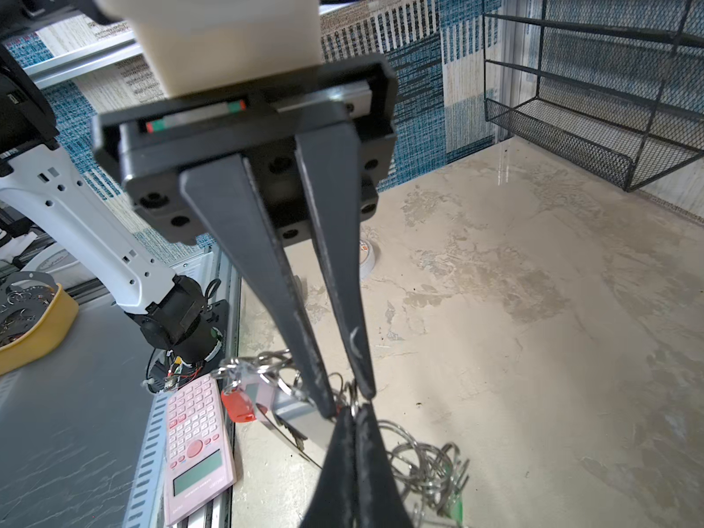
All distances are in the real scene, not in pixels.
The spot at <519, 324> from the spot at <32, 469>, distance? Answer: approx. 73.0 cm
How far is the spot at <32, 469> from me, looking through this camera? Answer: approx. 44.8 cm
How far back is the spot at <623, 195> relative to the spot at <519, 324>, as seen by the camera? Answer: approx. 10.3 cm
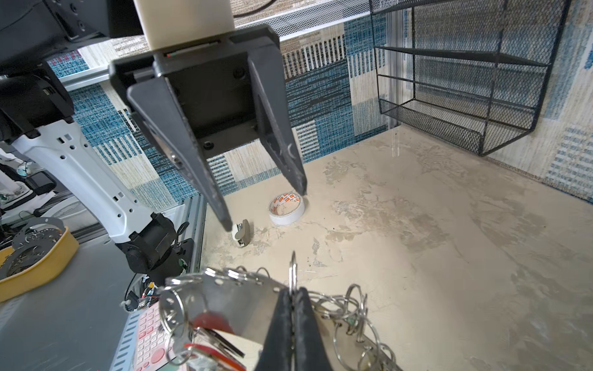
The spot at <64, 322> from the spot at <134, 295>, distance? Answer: approx. 15.5 cm
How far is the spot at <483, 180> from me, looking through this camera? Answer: approx. 48.4 cm
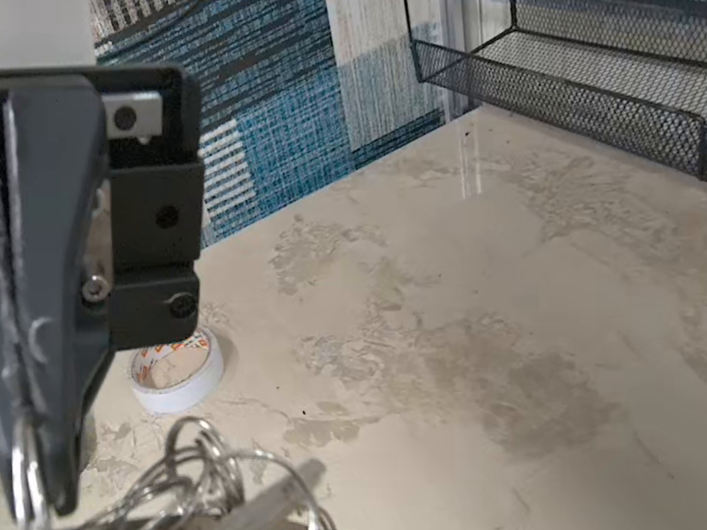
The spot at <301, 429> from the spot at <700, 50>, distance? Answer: approx. 44.5 cm
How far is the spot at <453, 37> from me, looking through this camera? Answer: approx. 83.4 cm
